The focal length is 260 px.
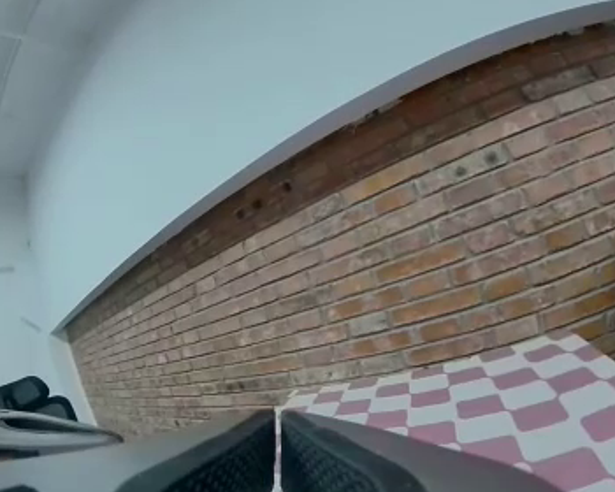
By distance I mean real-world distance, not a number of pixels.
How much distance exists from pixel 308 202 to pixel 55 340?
2609mm

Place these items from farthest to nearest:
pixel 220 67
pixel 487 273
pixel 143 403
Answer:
1. pixel 143 403
2. pixel 220 67
3. pixel 487 273

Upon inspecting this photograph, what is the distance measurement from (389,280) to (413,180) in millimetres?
264

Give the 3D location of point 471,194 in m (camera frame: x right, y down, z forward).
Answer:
(0.399, -0.131, 0.606)

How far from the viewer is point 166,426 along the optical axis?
3.655 feet

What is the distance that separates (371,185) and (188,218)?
0.609m

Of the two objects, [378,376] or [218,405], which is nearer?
[378,376]

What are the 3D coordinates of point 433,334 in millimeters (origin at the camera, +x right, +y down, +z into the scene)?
(327, 221, 635)

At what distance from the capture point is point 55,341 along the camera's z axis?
1.676 meters

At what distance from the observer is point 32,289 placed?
169.5 cm

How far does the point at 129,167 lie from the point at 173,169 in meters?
0.315

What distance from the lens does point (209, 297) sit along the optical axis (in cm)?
95.2

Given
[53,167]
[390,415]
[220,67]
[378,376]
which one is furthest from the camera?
[53,167]

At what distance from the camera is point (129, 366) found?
1.245m

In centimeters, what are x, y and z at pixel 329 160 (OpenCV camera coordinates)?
(6.4, -24.3, 75.4)

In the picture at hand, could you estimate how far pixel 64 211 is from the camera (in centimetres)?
132.5

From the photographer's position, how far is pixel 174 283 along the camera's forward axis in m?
1.038

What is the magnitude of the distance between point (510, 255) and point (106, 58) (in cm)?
200.4

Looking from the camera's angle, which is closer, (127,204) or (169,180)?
(169,180)

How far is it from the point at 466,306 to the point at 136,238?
3.760ft

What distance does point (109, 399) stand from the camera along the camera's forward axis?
4.644ft

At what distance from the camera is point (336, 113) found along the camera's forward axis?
2.040 ft

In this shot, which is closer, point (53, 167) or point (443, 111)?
point (443, 111)
